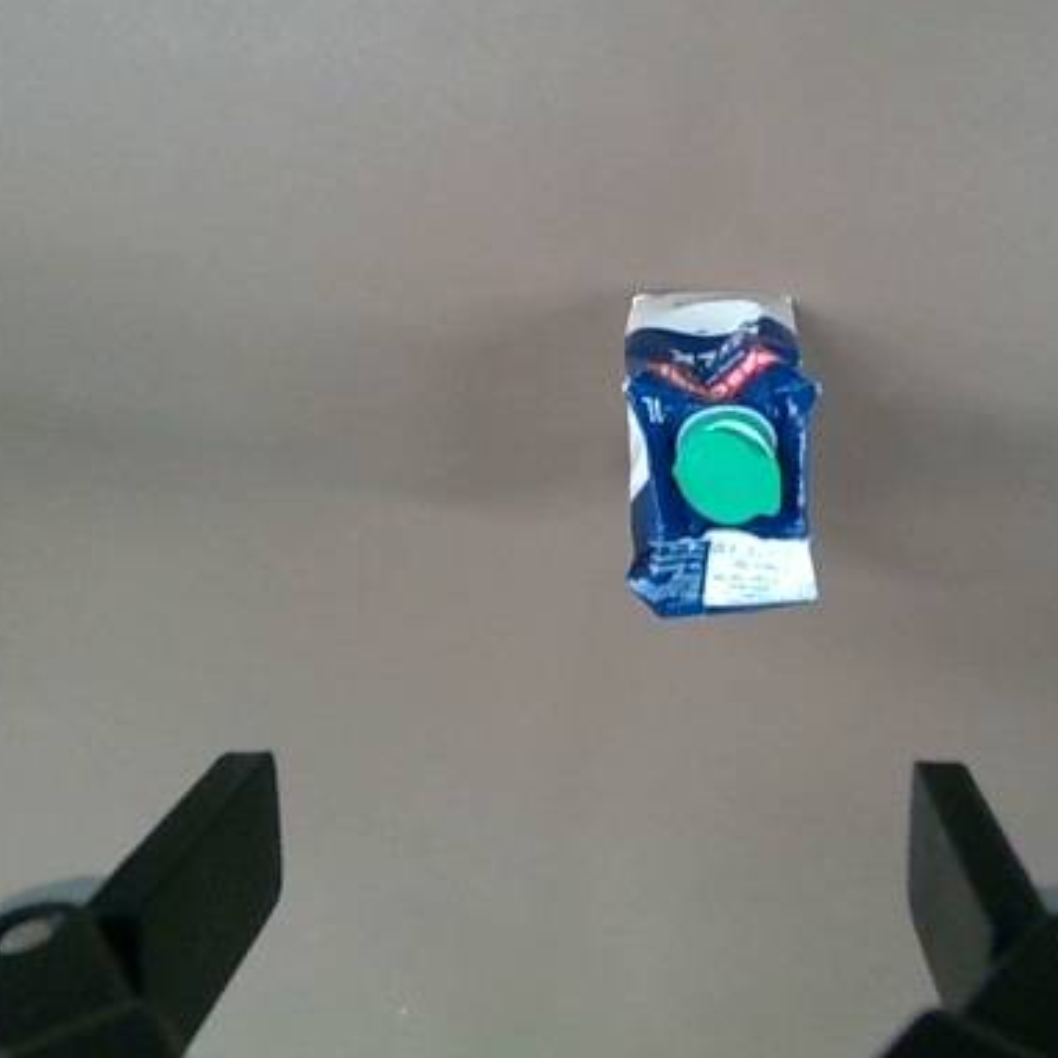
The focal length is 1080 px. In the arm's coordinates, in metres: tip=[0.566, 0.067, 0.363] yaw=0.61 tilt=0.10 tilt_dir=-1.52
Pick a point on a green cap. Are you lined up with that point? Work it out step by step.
Green cap: pixel (728, 467)
Going straight down, the gripper lands at: (664, 478)
Offset right in the image ≈ 0.020 m
Offset up in the image ≈ 0.007 m
Image right, in the arm's axes = (cos(yaw), sin(yaw)) = (cos(0.61), sin(0.61)) = (0.820, 0.573)
Image up, in the arm's axes = (-sin(yaw), cos(yaw)) = (-0.573, 0.820)
Move = offset right × image right + offset up × image up = 0.020 × (0.820, 0.573) + 0.007 × (-0.573, 0.820) = (0.012, 0.017) m
New position = tip + move = (0.566, 0.067) + (0.012, 0.017) = (0.578, 0.084) m
Length of the move = √(0.012² + 0.017²) = 0.021 m
Lined up (within 0.02 m)? 0.021 ≥ 0.02, so no
